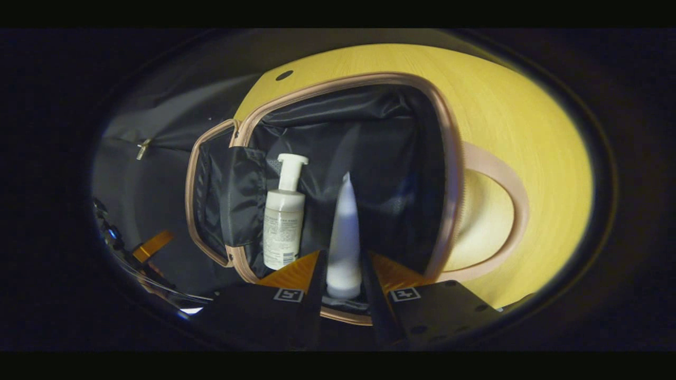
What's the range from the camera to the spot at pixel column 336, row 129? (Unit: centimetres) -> Approximately 19.1cm.
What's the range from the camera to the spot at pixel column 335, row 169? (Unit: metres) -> 0.194m.
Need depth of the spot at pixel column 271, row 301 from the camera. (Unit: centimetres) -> The spot at pixel column 271, row 301 sits about 6.0cm away.
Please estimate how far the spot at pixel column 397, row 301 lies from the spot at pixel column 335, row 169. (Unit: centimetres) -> roughly 17.2cm
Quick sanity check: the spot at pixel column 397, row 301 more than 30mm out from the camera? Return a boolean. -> True
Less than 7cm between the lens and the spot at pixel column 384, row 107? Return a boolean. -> False
